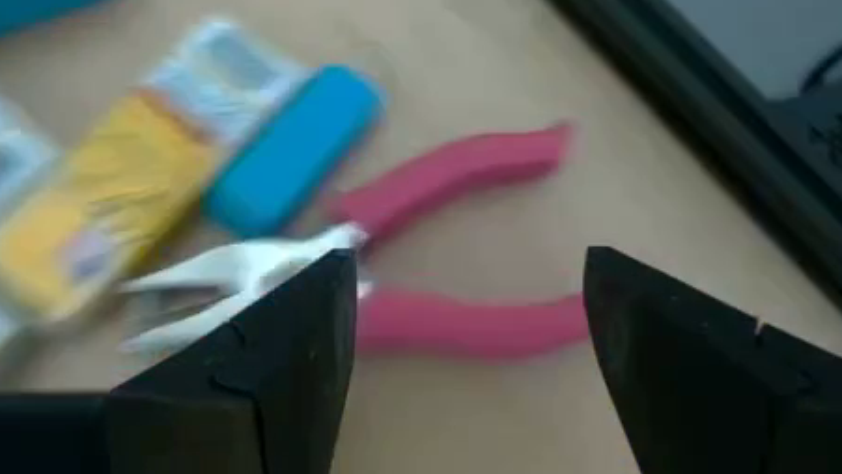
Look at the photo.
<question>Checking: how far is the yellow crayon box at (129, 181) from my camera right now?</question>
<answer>Approx. 0.163 m.</answer>
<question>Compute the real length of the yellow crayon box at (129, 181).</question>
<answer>Approx. 0.095 m.</answer>
